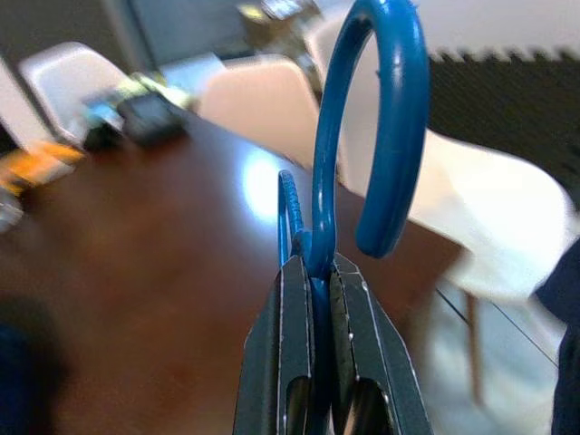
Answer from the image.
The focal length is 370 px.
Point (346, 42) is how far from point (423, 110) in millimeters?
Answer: 37 mm
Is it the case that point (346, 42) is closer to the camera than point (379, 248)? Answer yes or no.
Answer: no
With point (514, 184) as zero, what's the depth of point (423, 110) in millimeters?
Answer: -773 mm
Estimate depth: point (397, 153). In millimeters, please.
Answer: 65 mm
